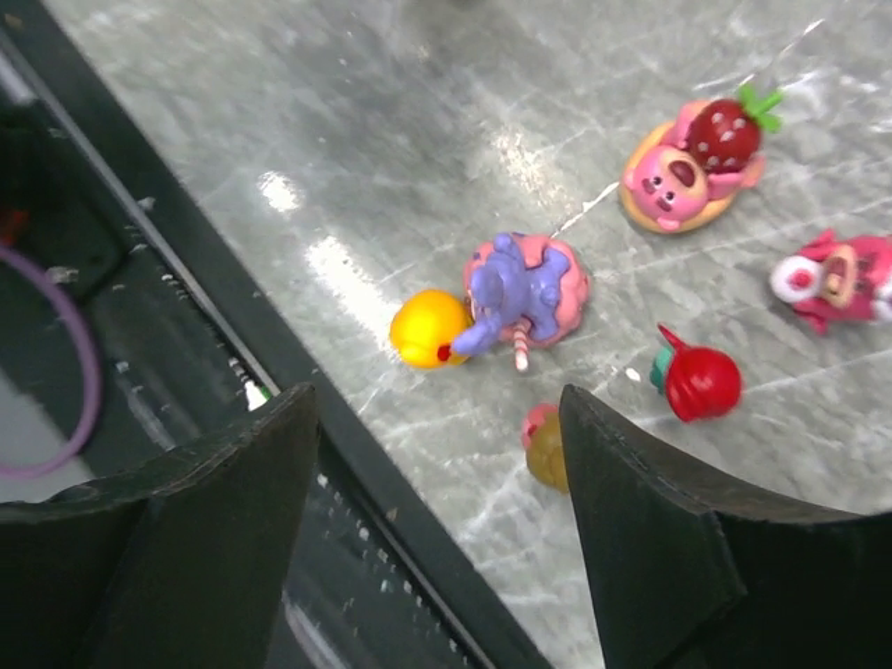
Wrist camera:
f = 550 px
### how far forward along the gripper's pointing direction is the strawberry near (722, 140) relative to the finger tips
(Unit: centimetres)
13.0 cm

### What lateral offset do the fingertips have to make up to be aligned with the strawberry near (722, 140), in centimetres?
Right: 11.7 cm

